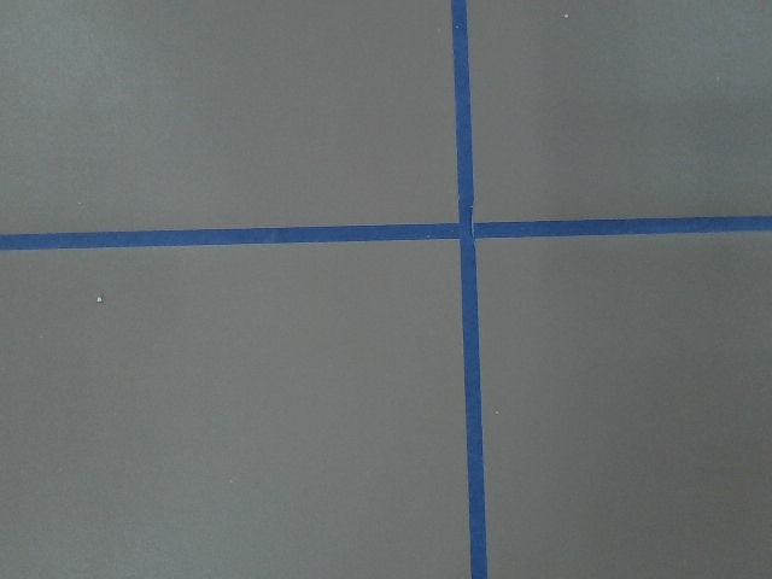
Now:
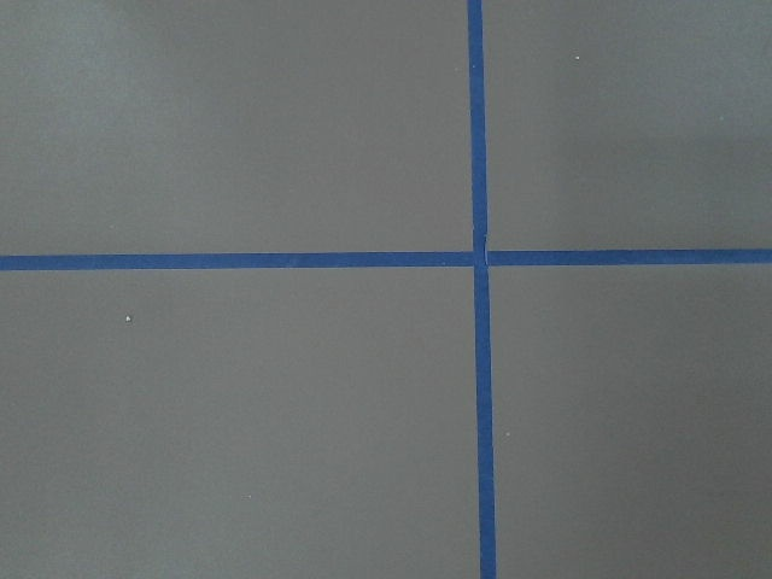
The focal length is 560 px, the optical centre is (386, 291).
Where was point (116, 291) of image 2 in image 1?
[86, 271]
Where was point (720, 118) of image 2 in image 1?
[716, 79]
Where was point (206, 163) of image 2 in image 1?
[177, 135]
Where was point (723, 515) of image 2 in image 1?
[720, 492]
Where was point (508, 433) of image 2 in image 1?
[497, 411]
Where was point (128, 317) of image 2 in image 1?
[99, 298]
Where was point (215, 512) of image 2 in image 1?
[195, 498]
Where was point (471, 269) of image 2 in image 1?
[456, 242]
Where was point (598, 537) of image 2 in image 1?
[592, 516]
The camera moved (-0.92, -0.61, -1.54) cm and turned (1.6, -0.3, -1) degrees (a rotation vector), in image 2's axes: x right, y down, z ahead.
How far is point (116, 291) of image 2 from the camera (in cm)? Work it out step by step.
In image 1: (86, 271)
Lens distortion: small
Without the rotation = (86, 271) rotated by (-1.6, 0.3, 1) degrees = (90, 281)
Shift in x = 90 − 116 = -26 px
Pixels from centre = 90 − 386 = -296 px
Depth = (focal length × move right − pixels from centre × move ahead) ÷ shift = (560 × (-0.92) − (-296) × (-1.54)) ÷ (-26) = (-515.2 − 455.84) ÷ (-26) = -971.04 ÷ (-26) = 37.3 cm
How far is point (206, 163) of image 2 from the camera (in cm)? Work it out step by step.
In image 1: (177, 135)
Lens distortion: small
Without the rotation = (177, 135) rotated by (-1.6, 0.3, 1) degrees = (184, 148)
Shift in x = 184 − 206 = -22 px
Pixels from centre = 184 − 386 = -202 px
Depth = (focal length × move right − pixels from centre × move ahead) ÷ shift = (560 × (-0.92) − (-202) × (-1.54)) ÷ (-22) = (-515.2 − 311.08) ÷ (-22) = -826.28 ÷ (-22) = 37.6 cm
